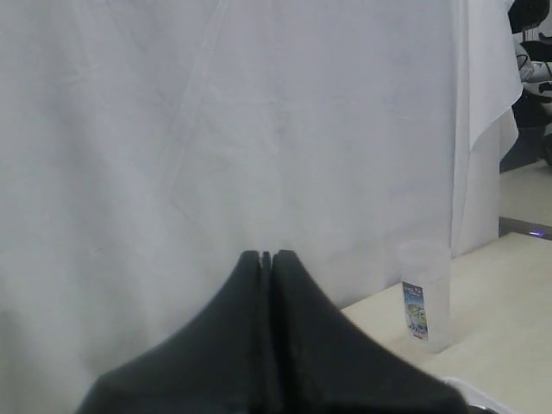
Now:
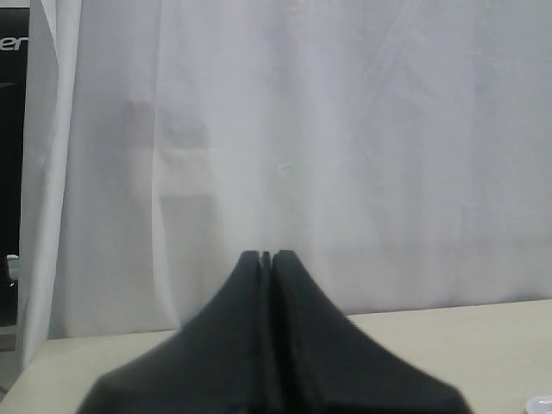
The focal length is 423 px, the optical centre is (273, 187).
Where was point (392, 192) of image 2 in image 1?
[218, 246]
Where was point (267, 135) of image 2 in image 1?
[68, 221]
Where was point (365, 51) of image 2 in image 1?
[164, 112]
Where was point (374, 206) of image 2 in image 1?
[204, 264]
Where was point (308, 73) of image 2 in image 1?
[104, 144]
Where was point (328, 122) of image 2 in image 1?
[138, 192]
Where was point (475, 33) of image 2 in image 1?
[268, 81]
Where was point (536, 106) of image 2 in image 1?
[330, 140]
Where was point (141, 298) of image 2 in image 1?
out of view
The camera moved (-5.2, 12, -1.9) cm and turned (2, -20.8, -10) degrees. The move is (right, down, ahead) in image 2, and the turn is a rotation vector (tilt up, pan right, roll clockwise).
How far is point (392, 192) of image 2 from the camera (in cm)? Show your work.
Match in image 1: (218, 246)
Lens distortion: small
With the camera's turn undone = (218, 246) rotated by (-2, 20.8, 10) degrees = (362, 265)
Disparity in y = 265 − 192 = 73 px
Pixels from centre = 265 − 187 = 78 px
Depth = (focal length × move down − pixels from centre × move ahead) ÷ disparity = (423 × 12 − 78 × (-1.9)) ÷ 73 = (5076 − (-148.2)) ÷ 73 = 5224.2 ÷ 73 = 71.6 cm
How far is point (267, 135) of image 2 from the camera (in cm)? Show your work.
Match in image 1: (68, 221)
Lens distortion: small
With the camera's turn undone = (68, 221) rotated by (-2, 20.8, 10) degrees = (231, 212)
Disparity in y = 212 − 135 = 77 px
Pixels from centre = 212 − 187 = 25 px
Depth = (focal length × move down − pixels from centre × move ahead) ÷ disparity = (423 × 12 − 25 × (-1.9)) ÷ 77 = (5076 − (-47.5)) ÷ 77 = 5123.5 ÷ 77 = 66.5 cm
